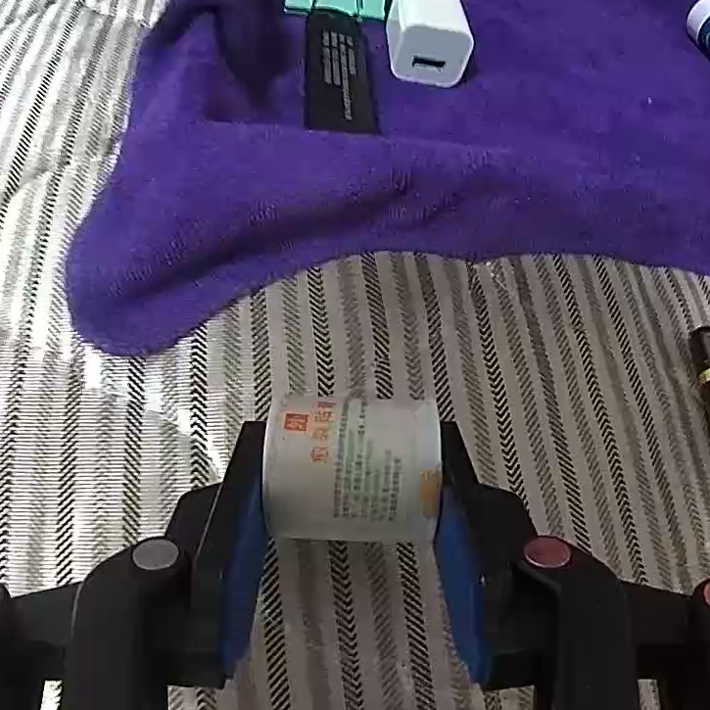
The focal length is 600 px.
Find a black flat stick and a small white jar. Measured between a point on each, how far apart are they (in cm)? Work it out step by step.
Black flat stick: at (341, 76), depth ≈ 18.9 cm
Small white jar: at (352, 464), depth ≈ 9.9 cm
Offset in the image plane ≈ 9.9 cm
Depth offset = 18.9 − 9.9 = 9.0 cm
Straight-line distance = √(offset in the image plane² + depth offset²) = √(9.9² + 9.0²) = 13.4 cm
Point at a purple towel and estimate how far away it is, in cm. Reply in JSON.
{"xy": [553, 165], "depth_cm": 15.5}
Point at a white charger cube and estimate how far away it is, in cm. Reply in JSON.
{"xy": [429, 34], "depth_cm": 19.7}
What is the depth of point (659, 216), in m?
0.166
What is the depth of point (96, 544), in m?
0.117
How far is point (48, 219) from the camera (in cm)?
16.1
